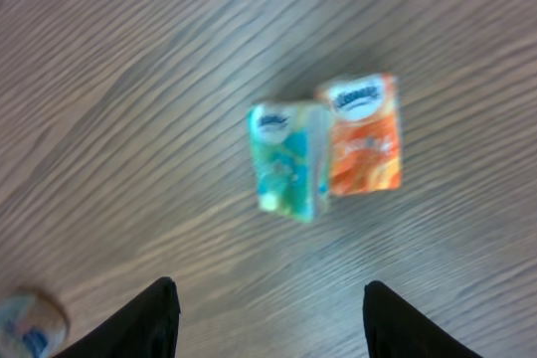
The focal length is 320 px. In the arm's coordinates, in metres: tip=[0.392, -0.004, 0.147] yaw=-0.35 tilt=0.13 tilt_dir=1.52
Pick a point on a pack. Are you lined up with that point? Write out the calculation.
Pack: at (326, 144)
Going straight down, the gripper lands at: (286, 185)
Offset right in the picture ≈ 0.024 m
Offset up in the picture ≈ 0.021 m
Picture right, in the arm's axes = (cos(yaw), sin(yaw)) = (cos(-0.35), sin(-0.35)) = (0.939, -0.343)
Picture up, in the arm's axes = (-sin(yaw), cos(yaw)) = (0.343, 0.939)
Move = offset right * picture right + offset up * picture up = 0.024 * (0.939, -0.343) + 0.021 * (0.343, 0.939) = (0.030, 0.011) m
Goal = tip + move = (0.392, -0.004) + (0.030, 0.011) = (0.422, 0.007) m
Distance to move = sqrt(0.030^2 + 0.011^2) = 0.032 m
Lined up (within 0.02 m)? 0.032 >= 0.02, so no
